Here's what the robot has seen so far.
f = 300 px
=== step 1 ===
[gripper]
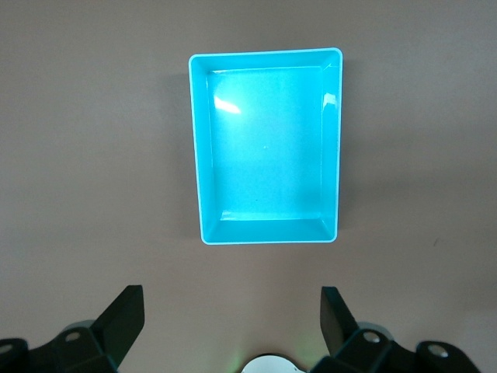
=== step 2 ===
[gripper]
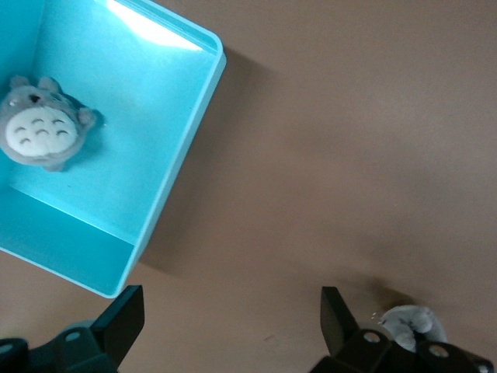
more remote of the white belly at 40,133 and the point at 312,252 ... The point at 312,252.
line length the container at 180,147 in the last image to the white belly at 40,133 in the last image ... 7 inches.
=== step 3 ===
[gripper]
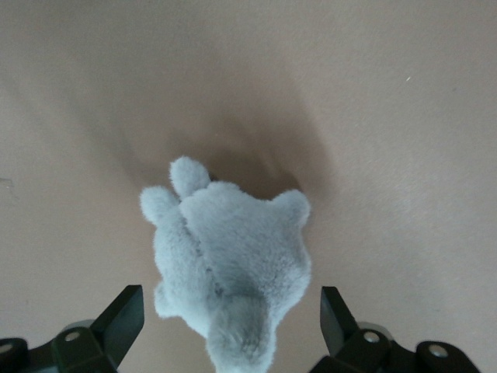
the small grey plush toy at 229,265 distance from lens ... 5 inches.
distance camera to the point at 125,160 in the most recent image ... 8 inches.
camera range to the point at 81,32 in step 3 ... 7 inches.
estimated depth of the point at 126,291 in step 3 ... 6 inches.
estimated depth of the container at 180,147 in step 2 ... 12 inches.
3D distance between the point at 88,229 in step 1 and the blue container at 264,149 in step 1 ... 17 inches.
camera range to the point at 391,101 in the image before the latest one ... 14 inches.
